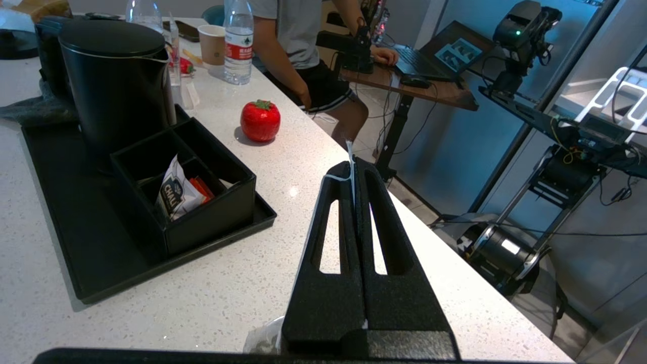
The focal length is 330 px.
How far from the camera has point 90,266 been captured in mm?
363

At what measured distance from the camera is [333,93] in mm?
1410

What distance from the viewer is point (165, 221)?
14.87 inches

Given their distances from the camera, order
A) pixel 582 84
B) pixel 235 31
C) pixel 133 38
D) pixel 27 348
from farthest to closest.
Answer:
pixel 582 84 → pixel 235 31 → pixel 133 38 → pixel 27 348

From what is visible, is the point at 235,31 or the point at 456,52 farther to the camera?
the point at 456,52

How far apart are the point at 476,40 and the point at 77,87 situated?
1317 millimetres

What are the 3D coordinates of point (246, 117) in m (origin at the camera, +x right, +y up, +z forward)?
(-0.144, 0.120, 0.592)

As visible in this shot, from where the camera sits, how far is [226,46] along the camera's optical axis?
29.44 inches

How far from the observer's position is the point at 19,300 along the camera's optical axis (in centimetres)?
32.8

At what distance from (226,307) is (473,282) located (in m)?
0.336

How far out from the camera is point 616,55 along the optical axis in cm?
104.2

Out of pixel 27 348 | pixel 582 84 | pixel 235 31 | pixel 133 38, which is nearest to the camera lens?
pixel 27 348

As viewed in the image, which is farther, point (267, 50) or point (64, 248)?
point (267, 50)

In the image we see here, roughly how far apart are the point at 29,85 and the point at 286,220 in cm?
58.3

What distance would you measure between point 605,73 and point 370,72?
771mm

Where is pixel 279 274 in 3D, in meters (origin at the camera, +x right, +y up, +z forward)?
(-0.059, -0.114, 0.411)

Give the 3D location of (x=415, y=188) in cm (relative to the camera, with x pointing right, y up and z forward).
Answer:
(52.9, -3.3, 194.1)

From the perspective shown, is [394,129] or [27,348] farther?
[394,129]

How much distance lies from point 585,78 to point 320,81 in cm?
93.9

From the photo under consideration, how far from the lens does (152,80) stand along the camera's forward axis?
0.414m

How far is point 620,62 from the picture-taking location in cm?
105.4

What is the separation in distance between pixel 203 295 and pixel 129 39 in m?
0.328

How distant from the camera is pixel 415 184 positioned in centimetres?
192.8
